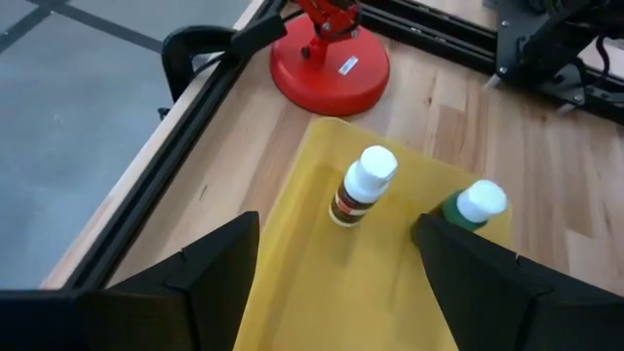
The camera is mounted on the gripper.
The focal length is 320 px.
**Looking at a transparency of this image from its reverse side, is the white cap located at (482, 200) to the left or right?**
Left

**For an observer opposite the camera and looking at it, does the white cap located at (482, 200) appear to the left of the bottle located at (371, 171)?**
Yes

